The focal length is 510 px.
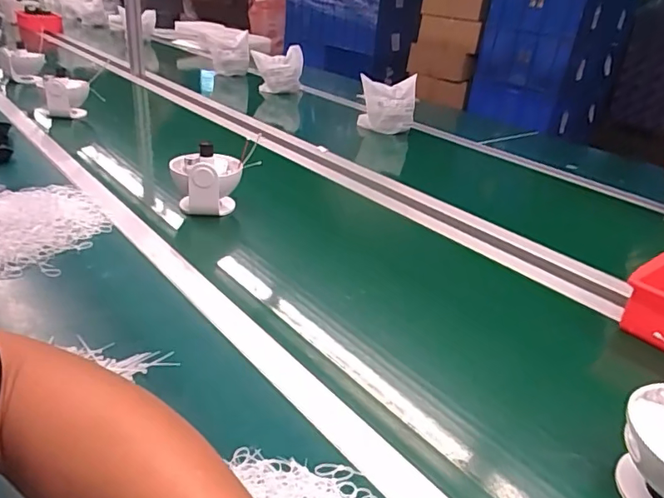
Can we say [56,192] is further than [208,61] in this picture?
No

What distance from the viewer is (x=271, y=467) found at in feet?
1.36

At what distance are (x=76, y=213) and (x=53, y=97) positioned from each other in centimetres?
59.4

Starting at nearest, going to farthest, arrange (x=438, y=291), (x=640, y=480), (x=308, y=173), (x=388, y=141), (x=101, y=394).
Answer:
(x=101, y=394) < (x=640, y=480) < (x=438, y=291) < (x=308, y=173) < (x=388, y=141)

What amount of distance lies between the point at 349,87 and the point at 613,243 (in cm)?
135.4

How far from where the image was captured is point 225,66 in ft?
6.17

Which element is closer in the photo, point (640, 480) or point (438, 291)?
point (640, 480)

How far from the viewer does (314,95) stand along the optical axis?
174.0cm

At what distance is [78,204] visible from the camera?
0.79 m

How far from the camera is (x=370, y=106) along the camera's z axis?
54.00 inches

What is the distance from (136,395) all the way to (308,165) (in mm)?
866

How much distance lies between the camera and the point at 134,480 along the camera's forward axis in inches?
10.38

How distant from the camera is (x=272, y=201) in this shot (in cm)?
92.6

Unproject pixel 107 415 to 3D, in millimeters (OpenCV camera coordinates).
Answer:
(-130, 97, 294)

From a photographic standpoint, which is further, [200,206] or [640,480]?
[200,206]

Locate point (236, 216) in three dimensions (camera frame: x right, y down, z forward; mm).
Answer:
(-167, -58, 891)

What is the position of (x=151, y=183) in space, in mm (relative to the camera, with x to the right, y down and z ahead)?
(-513, -185, 1438)

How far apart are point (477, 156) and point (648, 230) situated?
1.408 ft

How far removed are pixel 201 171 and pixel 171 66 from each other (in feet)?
6.62

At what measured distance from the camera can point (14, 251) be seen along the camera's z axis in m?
0.67

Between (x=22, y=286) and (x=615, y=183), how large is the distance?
1.17m

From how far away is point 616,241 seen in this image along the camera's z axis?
1179mm

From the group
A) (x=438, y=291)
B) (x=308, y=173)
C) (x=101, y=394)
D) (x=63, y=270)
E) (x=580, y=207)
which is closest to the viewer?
(x=101, y=394)
